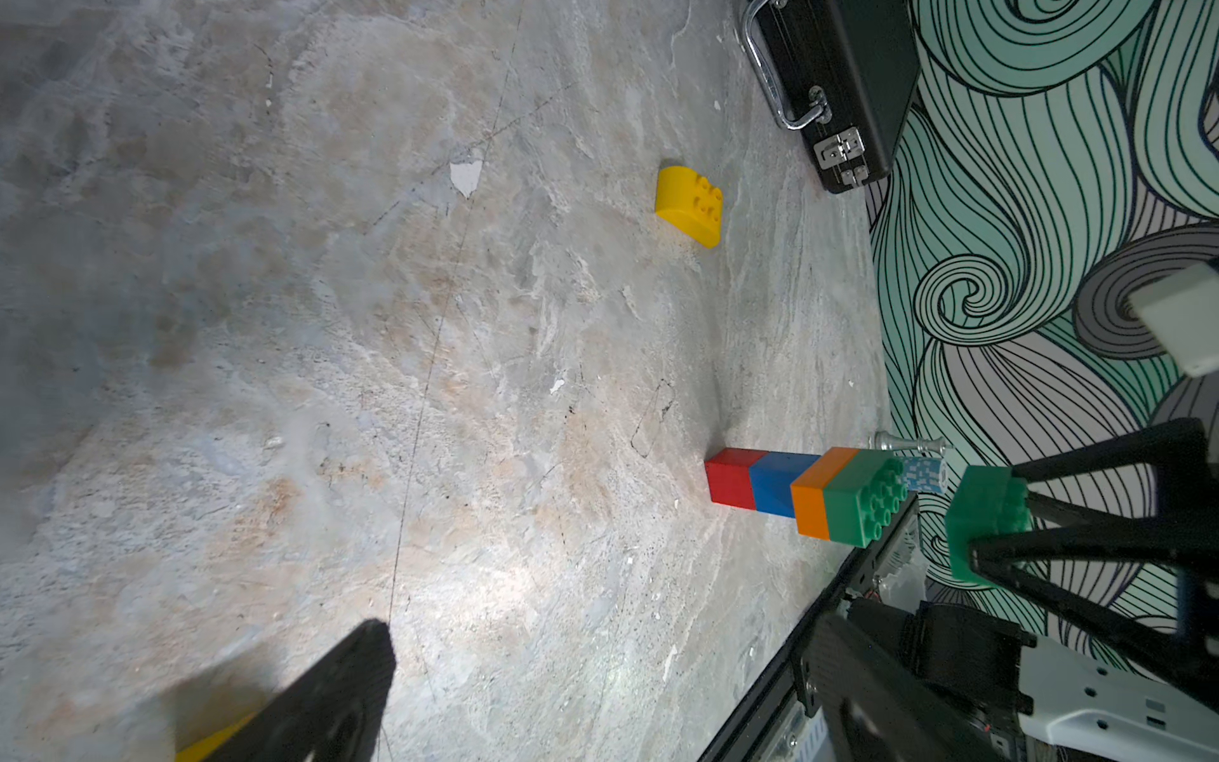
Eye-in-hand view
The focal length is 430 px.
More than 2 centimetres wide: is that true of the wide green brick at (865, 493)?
Yes.
